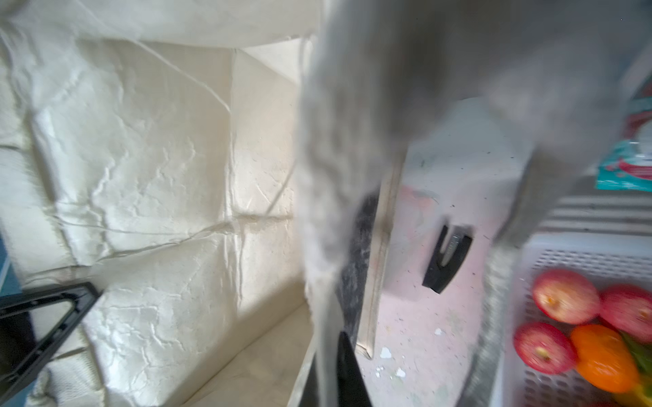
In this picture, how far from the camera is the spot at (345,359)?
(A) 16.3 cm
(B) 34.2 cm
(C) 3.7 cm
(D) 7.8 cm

D

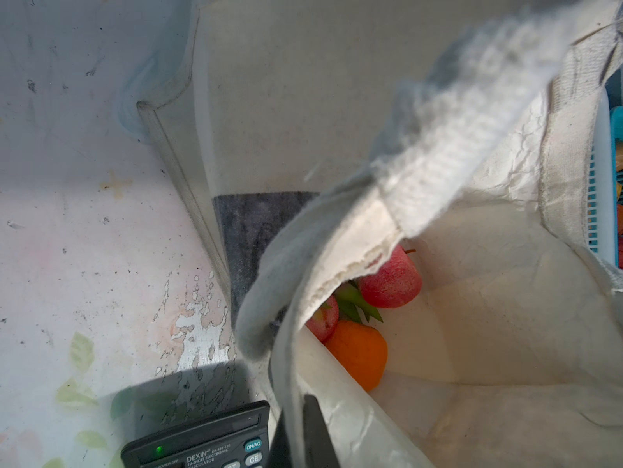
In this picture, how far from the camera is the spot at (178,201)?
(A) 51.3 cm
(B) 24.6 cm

B

